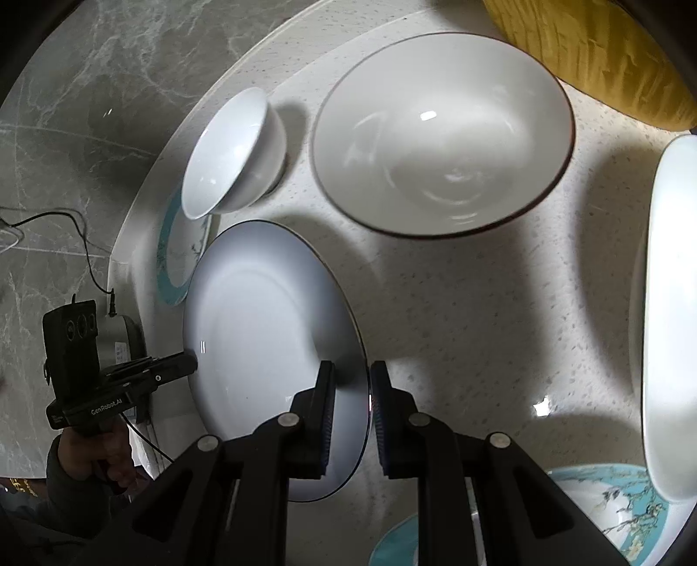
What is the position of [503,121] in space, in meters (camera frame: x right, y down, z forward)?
(0.096, -0.110, 0.117)

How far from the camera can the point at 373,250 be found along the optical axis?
0.552 feet

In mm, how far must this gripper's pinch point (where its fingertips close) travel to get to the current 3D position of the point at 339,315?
29

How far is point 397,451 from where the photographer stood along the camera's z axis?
69 mm

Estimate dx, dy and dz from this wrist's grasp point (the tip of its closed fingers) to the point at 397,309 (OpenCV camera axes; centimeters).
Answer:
(2.9, -3.0, 3.0)

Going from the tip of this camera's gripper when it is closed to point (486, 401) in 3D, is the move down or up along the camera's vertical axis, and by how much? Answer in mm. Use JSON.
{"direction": "down", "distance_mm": 21}

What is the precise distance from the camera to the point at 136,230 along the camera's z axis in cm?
44.8

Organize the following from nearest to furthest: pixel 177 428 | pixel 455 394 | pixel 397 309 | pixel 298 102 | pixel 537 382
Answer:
pixel 537 382, pixel 455 394, pixel 397 309, pixel 298 102, pixel 177 428

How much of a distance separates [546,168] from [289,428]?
0.125m

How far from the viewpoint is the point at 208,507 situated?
4.3 centimetres

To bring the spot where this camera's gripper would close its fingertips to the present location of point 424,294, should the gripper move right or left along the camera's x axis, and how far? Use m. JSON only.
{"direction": "right", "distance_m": 0.043}

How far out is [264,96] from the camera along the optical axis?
14.8cm

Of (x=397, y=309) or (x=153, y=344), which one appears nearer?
(x=397, y=309)

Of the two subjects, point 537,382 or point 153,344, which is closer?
point 537,382

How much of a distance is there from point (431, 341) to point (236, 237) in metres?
0.146

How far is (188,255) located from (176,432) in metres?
0.293

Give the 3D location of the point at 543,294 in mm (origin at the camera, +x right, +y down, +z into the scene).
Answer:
(104, -2, 114)

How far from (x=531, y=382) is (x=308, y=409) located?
117 millimetres

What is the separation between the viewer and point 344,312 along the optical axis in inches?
5.23

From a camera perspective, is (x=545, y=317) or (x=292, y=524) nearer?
(x=545, y=317)

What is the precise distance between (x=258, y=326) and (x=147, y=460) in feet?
1.816

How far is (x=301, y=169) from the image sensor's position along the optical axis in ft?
0.670

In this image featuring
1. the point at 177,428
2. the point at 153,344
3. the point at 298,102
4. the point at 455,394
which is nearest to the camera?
the point at 455,394

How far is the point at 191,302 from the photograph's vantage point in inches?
8.69

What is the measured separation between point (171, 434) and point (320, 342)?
1.382 ft

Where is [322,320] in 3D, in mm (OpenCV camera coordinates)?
(-14, 12, 142)

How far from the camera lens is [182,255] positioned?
311 mm
